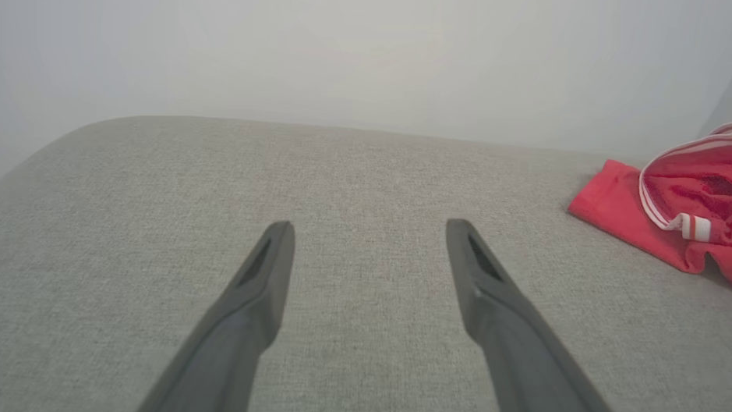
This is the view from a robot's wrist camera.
**Question:** point (x=397, y=340) further from lens than point (x=532, y=71)
Options: No | Yes
**Answer:** No

**Question:** Now determine: point (x=116, y=403) or point (x=140, y=232), which is farther from the camera?
Options: point (x=116, y=403) | point (x=140, y=232)
**Answer:** point (x=140, y=232)

**Question:** Distance of point (x=228, y=132) from the lens?
Options: 16.7 in | 36.4 in | 7.7 in | 3.5 in
**Answer:** 16.7 in

